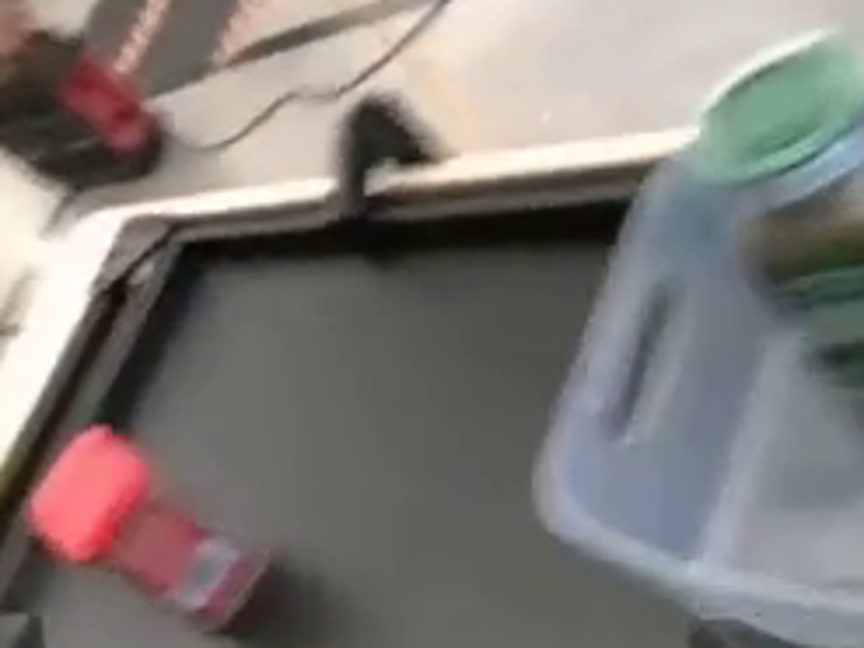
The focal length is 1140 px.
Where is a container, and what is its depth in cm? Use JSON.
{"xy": [106, 520], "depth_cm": 47.1}
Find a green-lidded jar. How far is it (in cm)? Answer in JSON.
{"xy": [848, 215], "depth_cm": 29.4}
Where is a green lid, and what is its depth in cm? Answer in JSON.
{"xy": [799, 92], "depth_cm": 29.3}
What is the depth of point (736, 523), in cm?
36.4
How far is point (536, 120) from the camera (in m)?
1.84
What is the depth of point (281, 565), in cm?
50.8
